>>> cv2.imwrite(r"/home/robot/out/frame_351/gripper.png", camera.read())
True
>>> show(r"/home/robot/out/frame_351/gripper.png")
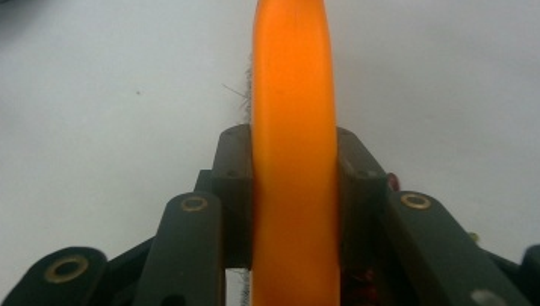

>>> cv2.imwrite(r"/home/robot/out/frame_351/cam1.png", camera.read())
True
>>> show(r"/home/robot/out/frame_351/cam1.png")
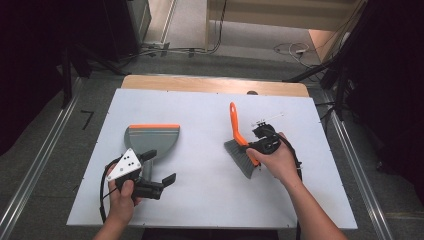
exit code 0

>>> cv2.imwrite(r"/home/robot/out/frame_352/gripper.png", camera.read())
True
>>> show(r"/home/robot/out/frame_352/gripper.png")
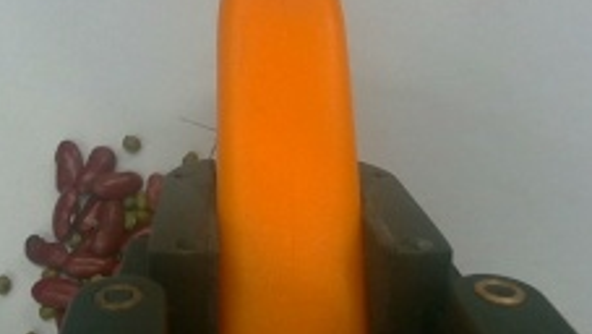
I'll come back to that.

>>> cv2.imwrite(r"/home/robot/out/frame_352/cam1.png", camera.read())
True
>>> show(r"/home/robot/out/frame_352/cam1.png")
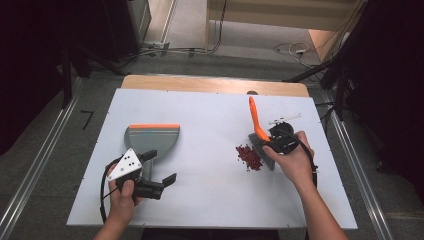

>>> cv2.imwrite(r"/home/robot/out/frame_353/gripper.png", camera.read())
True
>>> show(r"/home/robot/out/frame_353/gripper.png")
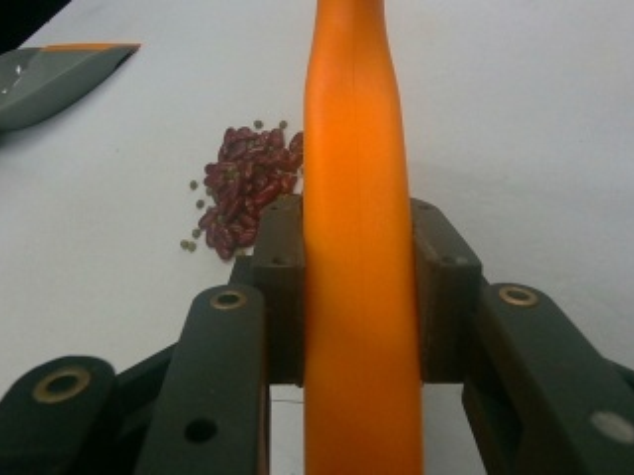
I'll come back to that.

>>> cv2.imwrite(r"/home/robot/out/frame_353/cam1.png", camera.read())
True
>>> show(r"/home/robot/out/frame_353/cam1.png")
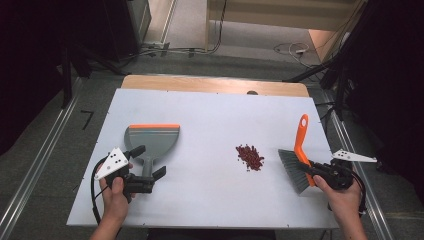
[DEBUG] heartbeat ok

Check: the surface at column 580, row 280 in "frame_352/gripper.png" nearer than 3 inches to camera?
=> No
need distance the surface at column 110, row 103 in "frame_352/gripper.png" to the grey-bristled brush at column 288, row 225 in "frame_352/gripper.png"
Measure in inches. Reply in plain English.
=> A string stretched from the surface at column 110, row 103 in "frame_352/gripper.png" to the grey-bristled brush at column 288, row 225 in "frame_352/gripper.png" would measure 4.8 inches.
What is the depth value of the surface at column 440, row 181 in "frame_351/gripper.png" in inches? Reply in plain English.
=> The z-distance from the camera to the surface at column 440, row 181 in "frame_351/gripper.png" is 5.1 inches.
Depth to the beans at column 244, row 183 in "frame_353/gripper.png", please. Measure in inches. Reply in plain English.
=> The range from the camera to the beans at column 244, row 183 in "frame_353/gripper.png" is 9.7 inches.
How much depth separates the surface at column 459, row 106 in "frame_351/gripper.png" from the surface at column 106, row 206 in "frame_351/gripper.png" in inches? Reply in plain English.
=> From the camera, the surface at column 106, row 206 in "frame_351/gripper.png" is more distant than the surface at column 459, row 106 in "frame_351/gripper.png" by 1.5 inches.
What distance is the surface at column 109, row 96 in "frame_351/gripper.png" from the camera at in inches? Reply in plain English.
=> Relative to the camera, the surface at column 109, row 96 in "frame_351/gripper.png" sits at a depth of 7.3 inches.
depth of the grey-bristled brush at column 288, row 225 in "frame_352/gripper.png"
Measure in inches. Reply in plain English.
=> The distance from the camera to the grey-bristled brush at column 288, row 225 in "frame_352/gripper.png" comes out to 3.1 inches.
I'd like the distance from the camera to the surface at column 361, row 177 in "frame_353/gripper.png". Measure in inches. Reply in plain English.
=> Relative to the camera, the surface at column 361, row 177 in "frame_353/gripper.png" sits at a depth of 2.9 inches.
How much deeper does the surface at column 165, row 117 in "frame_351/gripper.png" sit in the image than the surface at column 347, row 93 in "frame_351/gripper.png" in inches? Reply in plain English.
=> Relative to the camera, the surface at column 165, row 117 in "frame_351/gripper.png" is deeper than the surface at column 347, row 93 in "frame_351/gripper.png" by 1.0 inches.
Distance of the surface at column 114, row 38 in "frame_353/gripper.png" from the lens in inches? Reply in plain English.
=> The image puts the surface at column 114, row 38 in "frame_353/gripper.png" at a depth of 18.1 inches.
